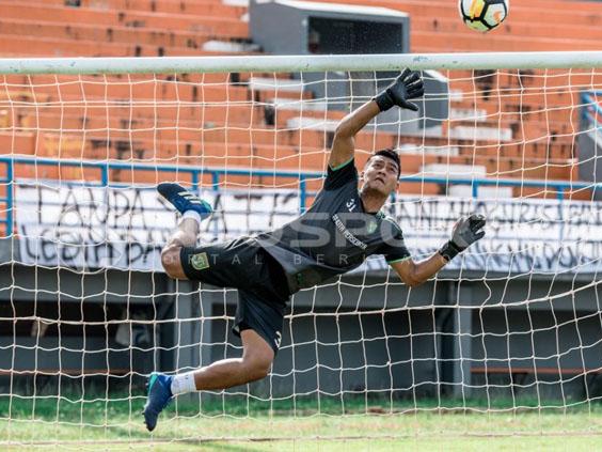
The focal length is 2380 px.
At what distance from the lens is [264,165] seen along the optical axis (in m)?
28.6

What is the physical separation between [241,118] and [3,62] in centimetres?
1498

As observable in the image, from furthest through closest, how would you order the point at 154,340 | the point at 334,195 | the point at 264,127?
the point at 264,127 → the point at 154,340 → the point at 334,195

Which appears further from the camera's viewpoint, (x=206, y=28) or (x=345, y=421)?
(x=206, y=28)

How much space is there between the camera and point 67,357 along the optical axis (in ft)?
81.6

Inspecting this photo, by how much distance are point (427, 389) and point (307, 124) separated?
5168mm

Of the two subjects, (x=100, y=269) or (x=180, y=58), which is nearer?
(x=180, y=58)

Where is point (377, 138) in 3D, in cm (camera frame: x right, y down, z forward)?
(93, -106, 2891)

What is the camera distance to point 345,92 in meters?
28.7

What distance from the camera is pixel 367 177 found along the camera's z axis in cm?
1401

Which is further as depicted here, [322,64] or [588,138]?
[588,138]

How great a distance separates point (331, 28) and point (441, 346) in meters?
8.78

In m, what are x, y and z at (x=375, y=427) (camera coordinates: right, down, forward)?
(0.59, 1.61, 19.07)

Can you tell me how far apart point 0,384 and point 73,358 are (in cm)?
80

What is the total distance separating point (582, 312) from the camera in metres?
26.6

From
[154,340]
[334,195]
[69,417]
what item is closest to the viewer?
[334,195]

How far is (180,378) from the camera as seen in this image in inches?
536

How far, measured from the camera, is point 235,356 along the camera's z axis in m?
24.8

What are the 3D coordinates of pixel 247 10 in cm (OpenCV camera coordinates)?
(-78, -312, 3448)

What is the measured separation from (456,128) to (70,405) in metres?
11.5

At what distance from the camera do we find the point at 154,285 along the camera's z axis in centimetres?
2323

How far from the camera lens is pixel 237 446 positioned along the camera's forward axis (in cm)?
1661

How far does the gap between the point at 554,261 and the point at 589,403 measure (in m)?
2.36
